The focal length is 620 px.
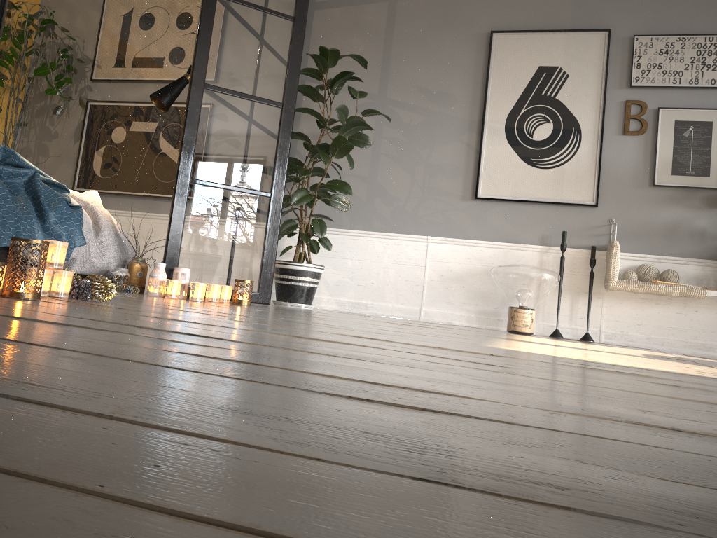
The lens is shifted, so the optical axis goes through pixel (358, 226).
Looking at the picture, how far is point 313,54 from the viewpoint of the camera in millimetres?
4074

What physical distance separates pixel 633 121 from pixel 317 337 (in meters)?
3.27

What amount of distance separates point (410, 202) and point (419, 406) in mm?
3736

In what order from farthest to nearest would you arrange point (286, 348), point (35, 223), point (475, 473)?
point (35, 223) → point (286, 348) → point (475, 473)

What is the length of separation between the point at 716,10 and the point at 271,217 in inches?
127

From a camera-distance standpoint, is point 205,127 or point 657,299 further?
point 657,299

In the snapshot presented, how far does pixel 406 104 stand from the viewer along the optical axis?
15.1 ft

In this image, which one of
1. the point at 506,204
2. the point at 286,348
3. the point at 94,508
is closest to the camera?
the point at 94,508

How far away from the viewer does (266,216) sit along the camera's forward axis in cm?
369

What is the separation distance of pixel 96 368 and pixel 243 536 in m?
0.56

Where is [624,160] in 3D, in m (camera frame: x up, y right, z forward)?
(0.44, 1.77, 4.13)

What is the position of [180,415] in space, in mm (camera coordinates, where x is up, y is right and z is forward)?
(-178, -168, 586)

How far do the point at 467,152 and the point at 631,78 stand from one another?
1180 millimetres

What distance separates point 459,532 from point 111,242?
11.2 feet

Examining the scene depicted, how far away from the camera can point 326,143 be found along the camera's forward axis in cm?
408

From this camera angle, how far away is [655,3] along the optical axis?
4.21 m

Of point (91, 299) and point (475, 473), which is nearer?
point (475, 473)

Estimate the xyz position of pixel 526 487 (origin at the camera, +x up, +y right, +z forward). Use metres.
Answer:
(-0.20, 0.13, 0.48)

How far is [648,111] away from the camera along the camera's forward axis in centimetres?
413

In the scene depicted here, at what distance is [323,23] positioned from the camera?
490 centimetres

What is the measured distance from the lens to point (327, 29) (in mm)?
4881

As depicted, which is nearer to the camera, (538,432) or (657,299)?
(538,432)

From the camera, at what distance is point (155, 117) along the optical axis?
5.20 metres
